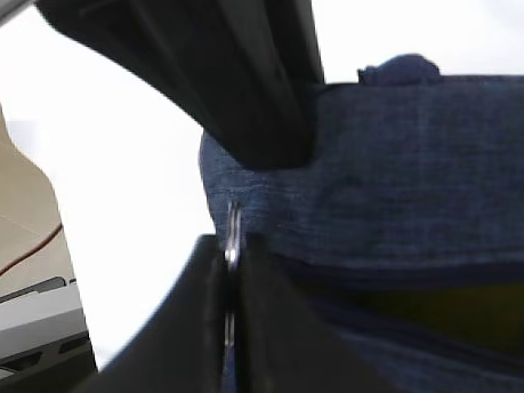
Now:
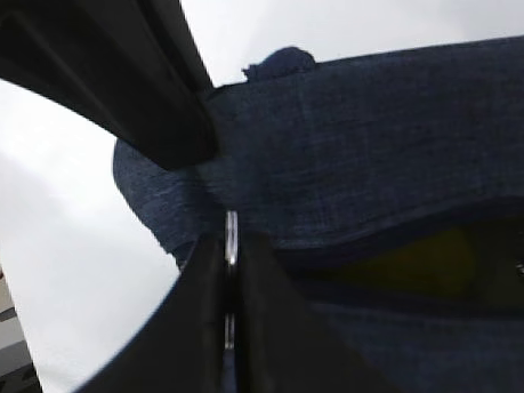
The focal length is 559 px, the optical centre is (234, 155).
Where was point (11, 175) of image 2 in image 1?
[84, 148]
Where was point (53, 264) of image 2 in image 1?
[118, 242]
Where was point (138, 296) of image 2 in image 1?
hidden
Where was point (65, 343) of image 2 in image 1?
[125, 324]
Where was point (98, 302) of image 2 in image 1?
[162, 286]
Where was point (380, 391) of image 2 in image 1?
on the gripper
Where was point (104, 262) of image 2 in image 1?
[171, 246]
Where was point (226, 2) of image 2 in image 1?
out of view
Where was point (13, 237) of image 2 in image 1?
[80, 210]
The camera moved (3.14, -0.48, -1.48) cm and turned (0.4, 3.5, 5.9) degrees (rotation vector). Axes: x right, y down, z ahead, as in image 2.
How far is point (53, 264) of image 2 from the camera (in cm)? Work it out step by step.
In image 1: (118, 242)
Lens distortion: small
Without the rotation = (118, 242) rotated by (-0.4, -3.5, -5.9) degrees = (92, 261)
Shift in x = 92 - 53 = 39 px
Pixels from centre = 92 - 234 = -142 px
Depth = (focal length * move right - pixels from centre * move ahead) / shift = (559 * 3.14 - (-142) * (-1.48)) / 39 = (1755.26 - 210.16) / 39 = 1545.1 / 39 = 39.6 cm
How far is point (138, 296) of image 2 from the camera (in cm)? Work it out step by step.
In image 1: hidden, so can't triangulate
Estimated depth ~ 37.7 cm
